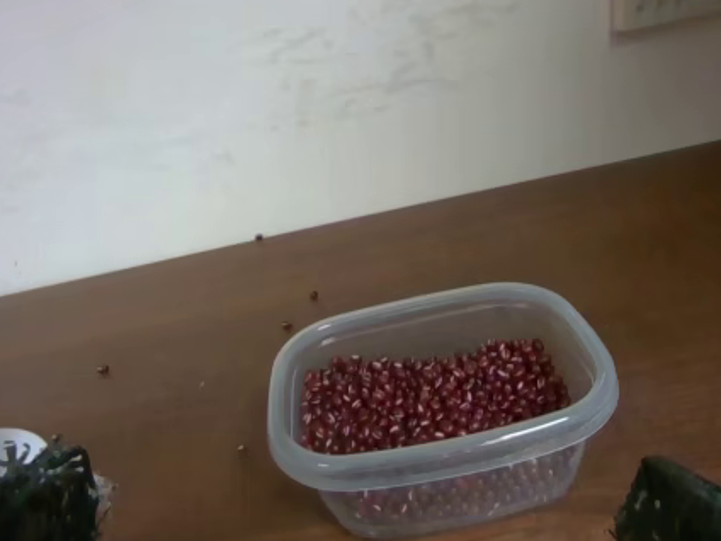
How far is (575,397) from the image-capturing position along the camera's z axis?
0.876ft

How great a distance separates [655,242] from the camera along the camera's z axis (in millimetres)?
467

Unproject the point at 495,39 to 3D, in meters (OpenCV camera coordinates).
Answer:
(0.137, -0.233, 0.557)

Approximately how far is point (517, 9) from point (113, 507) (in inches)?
21.59

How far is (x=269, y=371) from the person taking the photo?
0.412 m

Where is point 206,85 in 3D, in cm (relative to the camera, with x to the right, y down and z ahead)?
(-15.3, -18.4, 55.3)

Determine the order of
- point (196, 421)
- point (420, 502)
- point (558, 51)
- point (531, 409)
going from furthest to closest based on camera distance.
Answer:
point (558, 51), point (196, 421), point (531, 409), point (420, 502)

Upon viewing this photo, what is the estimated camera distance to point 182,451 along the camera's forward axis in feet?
1.165

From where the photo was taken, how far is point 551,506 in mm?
270

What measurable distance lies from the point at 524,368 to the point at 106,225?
1.625ft

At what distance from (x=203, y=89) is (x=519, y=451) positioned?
18.69 inches

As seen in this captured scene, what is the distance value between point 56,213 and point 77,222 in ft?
0.072

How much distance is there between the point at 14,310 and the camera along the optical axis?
0.595 metres

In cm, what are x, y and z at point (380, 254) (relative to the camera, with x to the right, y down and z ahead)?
(2.0, -1.6, 54.6)

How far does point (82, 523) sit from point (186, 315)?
17.33 inches

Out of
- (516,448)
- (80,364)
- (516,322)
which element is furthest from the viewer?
(80,364)

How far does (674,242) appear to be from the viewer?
46.1 cm

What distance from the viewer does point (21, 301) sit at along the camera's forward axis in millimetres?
609

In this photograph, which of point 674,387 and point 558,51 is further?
point 558,51

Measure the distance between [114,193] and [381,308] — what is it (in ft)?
1.325

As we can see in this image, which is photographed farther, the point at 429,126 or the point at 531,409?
the point at 429,126

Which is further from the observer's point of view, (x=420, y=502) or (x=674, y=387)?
(x=674, y=387)

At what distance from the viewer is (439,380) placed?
306mm
